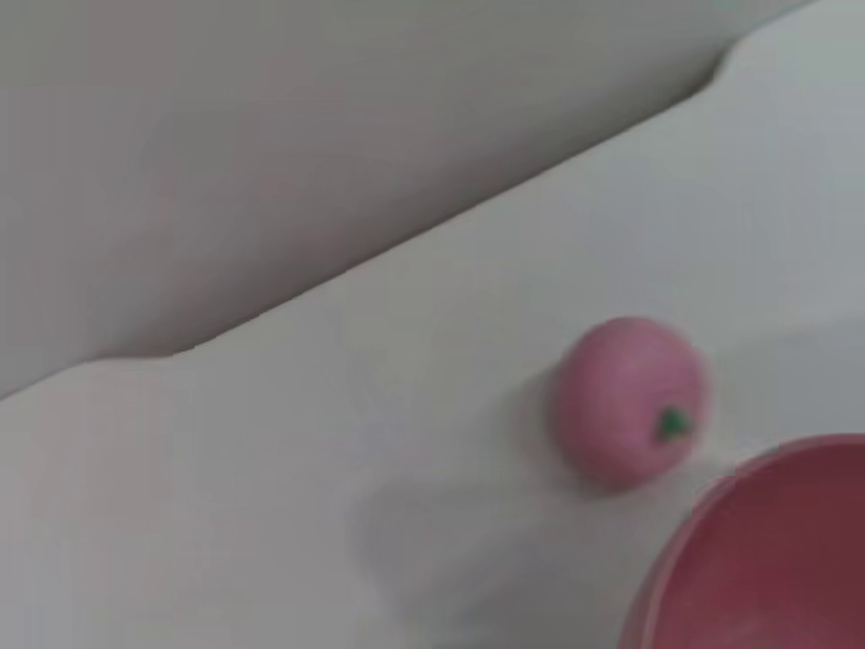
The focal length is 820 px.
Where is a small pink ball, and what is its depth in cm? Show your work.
Position in the image: (631, 391)
Edge pixels: (592, 475), (666, 328)
Span in pixels = √((666 - 592)² + (475 - 328)²) = 165 px
True span ≈ 6.7 cm
Distance = focal length · true span / span in pixels = 820 · 6.7 / 165 = 33.3 cm
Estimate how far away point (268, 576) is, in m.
0.337
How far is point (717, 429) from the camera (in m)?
0.349
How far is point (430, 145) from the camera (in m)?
0.417
